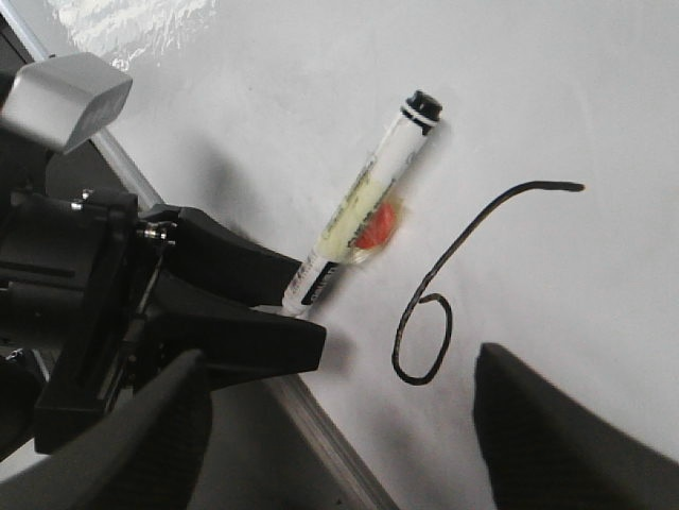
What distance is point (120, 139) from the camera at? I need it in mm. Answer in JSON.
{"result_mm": 427}

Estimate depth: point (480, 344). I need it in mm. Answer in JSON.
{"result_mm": 217}

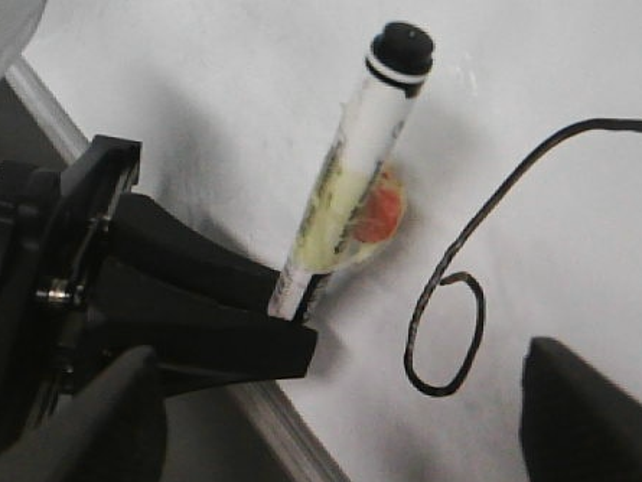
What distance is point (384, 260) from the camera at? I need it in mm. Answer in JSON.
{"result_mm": 250}

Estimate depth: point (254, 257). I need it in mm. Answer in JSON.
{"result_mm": 295}

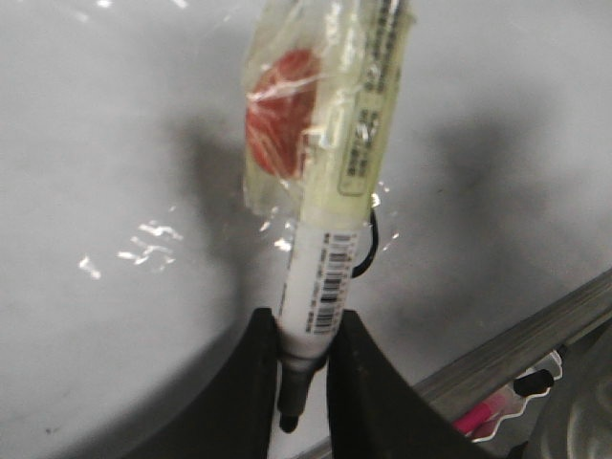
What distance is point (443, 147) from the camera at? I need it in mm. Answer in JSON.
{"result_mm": 181}

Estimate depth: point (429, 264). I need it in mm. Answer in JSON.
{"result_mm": 177}

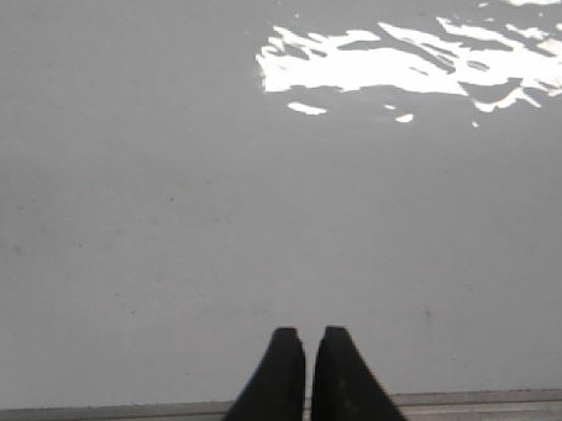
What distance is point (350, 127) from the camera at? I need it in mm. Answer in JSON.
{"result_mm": 171}

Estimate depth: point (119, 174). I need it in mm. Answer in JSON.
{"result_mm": 165}

